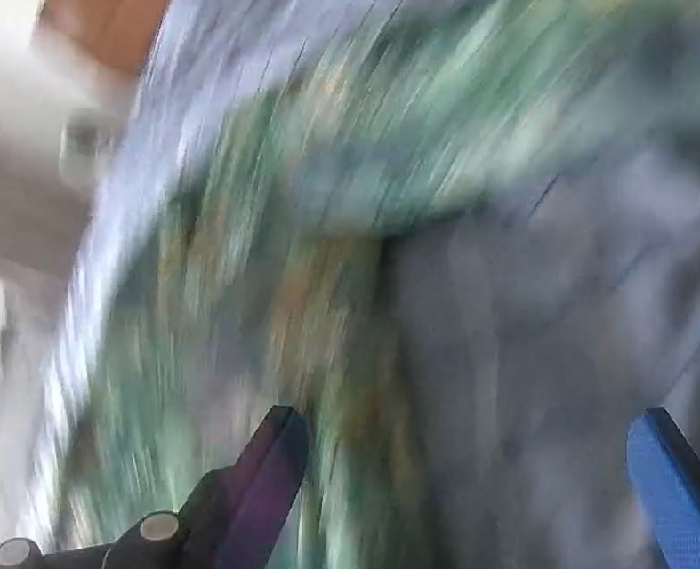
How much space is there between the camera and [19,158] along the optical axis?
238.2cm

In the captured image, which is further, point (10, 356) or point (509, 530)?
point (10, 356)

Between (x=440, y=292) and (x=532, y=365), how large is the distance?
0.059 meters

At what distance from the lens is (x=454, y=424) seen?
180 mm

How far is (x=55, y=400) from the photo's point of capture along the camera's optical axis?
0.865 metres

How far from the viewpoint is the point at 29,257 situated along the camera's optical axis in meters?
2.267

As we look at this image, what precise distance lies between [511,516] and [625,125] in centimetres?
13.7

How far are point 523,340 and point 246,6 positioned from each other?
103.6 centimetres

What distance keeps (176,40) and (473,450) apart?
4.996 ft

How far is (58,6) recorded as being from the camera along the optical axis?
1724mm

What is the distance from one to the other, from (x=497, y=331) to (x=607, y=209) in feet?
0.185

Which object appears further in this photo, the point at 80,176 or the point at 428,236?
the point at 80,176

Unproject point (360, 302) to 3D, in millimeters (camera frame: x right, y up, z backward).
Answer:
(4, -8, -231)

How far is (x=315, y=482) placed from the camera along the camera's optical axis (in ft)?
0.593

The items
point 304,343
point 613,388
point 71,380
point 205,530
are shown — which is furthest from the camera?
point 71,380

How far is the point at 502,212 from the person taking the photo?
21.0cm

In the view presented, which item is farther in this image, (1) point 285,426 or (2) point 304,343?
(2) point 304,343

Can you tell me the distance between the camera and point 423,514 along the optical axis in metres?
0.170

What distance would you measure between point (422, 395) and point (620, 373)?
0.255 ft

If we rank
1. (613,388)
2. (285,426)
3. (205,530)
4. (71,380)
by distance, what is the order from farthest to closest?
1. (71,380)
2. (613,388)
3. (285,426)
4. (205,530)

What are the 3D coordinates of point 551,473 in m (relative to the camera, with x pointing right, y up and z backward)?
(0.056, -0.055, -0.143)

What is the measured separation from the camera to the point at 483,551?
14.9 centimetres

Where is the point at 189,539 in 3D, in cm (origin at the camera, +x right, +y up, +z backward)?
(-2.6, -3.9, -7.7)
